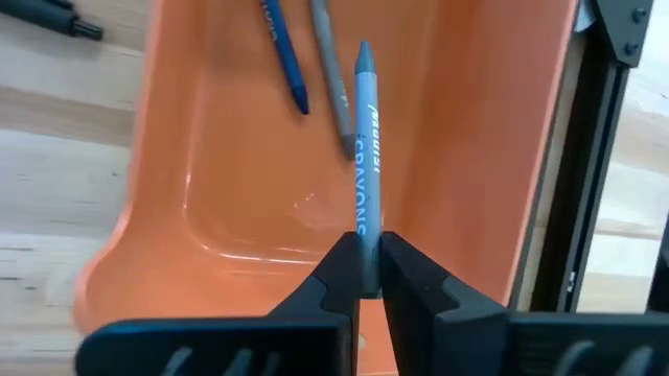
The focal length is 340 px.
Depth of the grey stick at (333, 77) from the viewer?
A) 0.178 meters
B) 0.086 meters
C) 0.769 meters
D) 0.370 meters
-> A)
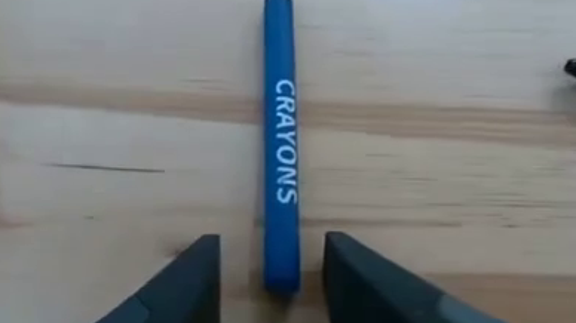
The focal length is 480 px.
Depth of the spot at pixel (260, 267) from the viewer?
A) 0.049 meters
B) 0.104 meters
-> B)
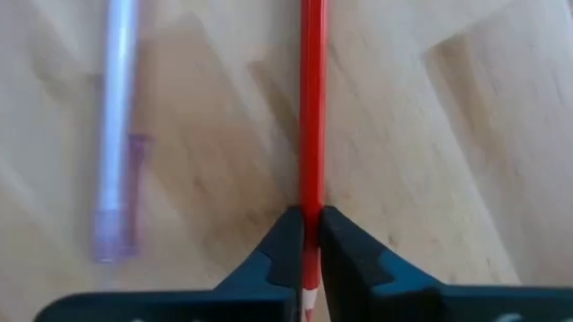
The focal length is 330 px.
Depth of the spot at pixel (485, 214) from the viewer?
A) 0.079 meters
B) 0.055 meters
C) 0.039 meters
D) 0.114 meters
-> D)
